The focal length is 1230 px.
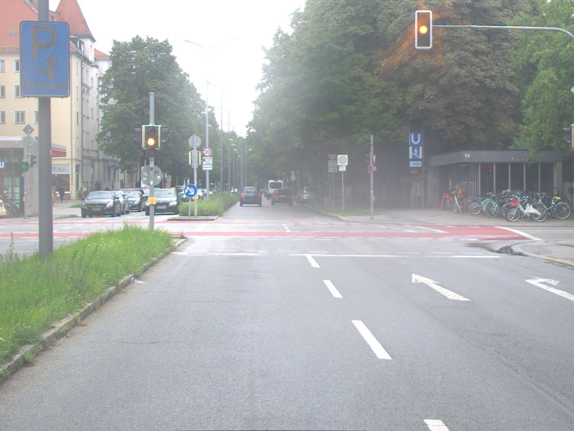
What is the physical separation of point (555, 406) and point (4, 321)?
4566 mm

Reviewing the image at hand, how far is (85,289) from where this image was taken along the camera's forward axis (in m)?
14.4

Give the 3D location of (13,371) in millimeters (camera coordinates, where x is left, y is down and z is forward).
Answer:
(2080, 1182, 9330)

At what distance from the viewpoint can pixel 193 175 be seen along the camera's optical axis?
5357cm

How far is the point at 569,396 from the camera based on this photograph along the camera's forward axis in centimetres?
936

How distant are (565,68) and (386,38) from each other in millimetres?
26793

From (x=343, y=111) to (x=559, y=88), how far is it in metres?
21.7

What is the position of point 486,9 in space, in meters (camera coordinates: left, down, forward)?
(-11.82, -12.10, 72.97)

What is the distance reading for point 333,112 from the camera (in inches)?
2798

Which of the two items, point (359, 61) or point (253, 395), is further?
point (359, 61)

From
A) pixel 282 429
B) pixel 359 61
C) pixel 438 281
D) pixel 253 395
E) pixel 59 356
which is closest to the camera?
pixel 282 429

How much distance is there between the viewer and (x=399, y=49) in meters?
75.6

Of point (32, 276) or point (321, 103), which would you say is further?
point (321, 103)

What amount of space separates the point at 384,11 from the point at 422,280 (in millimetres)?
56681

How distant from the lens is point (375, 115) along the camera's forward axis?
232ft

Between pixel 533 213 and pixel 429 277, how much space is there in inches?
1257

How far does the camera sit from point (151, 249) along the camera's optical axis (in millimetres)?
21989

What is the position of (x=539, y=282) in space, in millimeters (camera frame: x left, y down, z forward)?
(-4125, 1091, 20212)

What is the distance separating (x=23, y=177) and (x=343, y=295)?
1827 inches

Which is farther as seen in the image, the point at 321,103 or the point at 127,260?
the point at 321,103

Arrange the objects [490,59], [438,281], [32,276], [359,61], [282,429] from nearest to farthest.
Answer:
[282,429] → [32,276] → [438,281] → [490,59] → [359,61]

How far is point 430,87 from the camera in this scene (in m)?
70.3

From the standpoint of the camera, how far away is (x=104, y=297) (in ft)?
48.6
